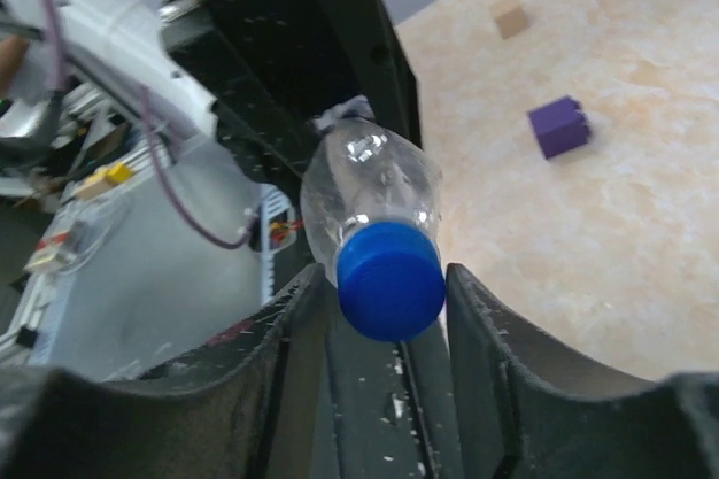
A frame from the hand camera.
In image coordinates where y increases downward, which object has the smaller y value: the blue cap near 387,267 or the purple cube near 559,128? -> the purple cube
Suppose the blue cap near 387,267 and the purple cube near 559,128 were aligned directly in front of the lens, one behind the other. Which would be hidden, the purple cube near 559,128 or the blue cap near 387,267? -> the purple cube
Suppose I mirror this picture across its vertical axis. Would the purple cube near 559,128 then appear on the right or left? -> left
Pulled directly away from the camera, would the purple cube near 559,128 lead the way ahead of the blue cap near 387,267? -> yes
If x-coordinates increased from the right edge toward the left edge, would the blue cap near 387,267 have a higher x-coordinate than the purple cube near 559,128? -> yes
